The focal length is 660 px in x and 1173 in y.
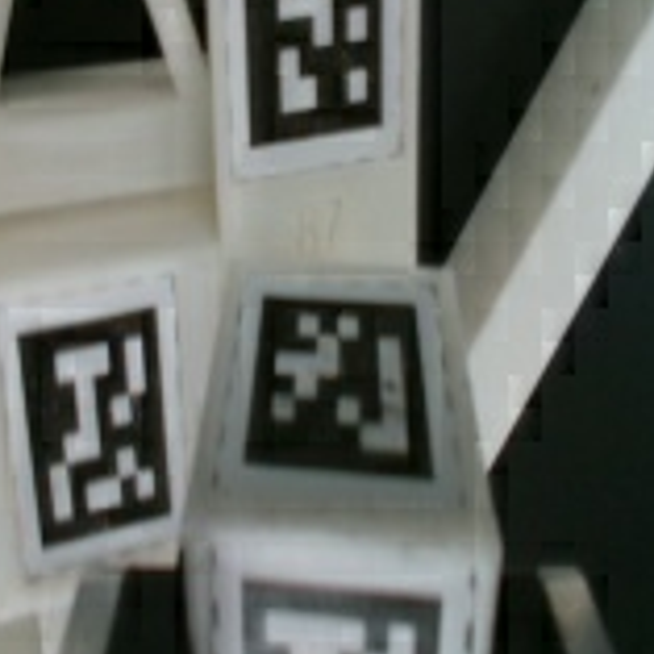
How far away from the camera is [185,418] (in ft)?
0.493

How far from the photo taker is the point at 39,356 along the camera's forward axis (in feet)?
0.458

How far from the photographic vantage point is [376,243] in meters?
0.153

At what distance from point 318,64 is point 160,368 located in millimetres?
52

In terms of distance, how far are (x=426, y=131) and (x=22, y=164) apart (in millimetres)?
119

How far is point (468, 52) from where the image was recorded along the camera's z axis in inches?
8.07

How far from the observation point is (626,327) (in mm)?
236

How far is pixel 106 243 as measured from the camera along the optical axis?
0.469 ft

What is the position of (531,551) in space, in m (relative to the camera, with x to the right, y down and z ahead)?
(0.074, 0.046, 0.249)

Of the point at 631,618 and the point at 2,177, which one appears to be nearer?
the point at 2,177

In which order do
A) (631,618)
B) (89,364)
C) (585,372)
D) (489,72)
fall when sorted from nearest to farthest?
1. (89,364)
2. (489,72)
3. (585,372)
4. (631,618)

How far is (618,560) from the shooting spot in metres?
0.258

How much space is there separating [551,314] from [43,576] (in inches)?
5.63

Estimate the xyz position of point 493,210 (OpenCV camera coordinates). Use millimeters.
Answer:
(51, -20, 206)

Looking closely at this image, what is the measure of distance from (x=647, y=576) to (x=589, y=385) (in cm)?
5.8

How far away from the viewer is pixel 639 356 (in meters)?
0.240

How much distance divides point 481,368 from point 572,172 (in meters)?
0.040

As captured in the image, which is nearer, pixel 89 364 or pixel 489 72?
pixel 89 364

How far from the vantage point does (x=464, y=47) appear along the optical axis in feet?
0.670

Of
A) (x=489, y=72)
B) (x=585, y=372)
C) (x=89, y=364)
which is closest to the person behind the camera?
(x=89, y=364)

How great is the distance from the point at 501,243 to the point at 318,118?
0.077 metres

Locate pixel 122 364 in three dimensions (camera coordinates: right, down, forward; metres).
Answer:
(-0.045, 0.005, 0.144)

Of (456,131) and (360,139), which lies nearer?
(360,139)
